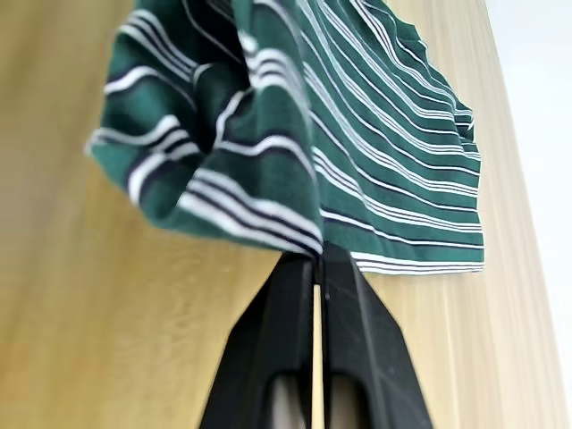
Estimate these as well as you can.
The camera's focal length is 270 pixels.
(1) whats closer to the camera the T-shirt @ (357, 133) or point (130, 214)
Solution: That would be point (130, 214).
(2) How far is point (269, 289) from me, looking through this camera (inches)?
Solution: Its depth is about 2.8 in.
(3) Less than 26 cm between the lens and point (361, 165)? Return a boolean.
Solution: true
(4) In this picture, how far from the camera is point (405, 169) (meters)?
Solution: The camera is 0.254 m from point (405, 169).
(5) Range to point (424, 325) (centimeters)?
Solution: The depth is 22.9 cm.
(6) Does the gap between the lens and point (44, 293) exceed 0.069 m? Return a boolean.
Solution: true
